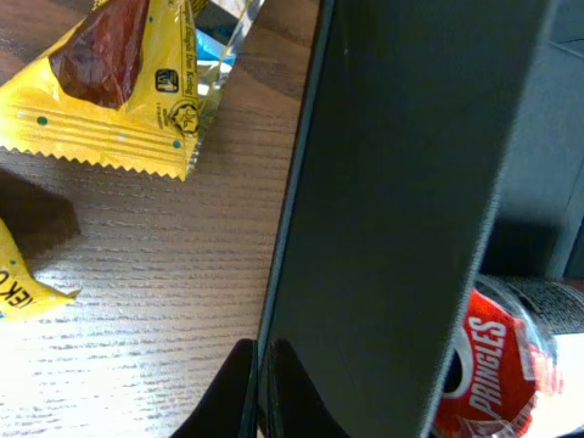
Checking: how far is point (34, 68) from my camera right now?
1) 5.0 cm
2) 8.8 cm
2)
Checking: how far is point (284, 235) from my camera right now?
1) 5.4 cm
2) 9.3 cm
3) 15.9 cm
3)
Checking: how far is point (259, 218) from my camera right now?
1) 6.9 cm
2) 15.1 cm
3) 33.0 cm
2)
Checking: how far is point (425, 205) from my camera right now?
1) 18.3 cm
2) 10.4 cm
2)
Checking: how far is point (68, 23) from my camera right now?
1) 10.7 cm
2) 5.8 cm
1)
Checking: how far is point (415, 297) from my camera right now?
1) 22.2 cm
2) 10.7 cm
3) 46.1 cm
2)
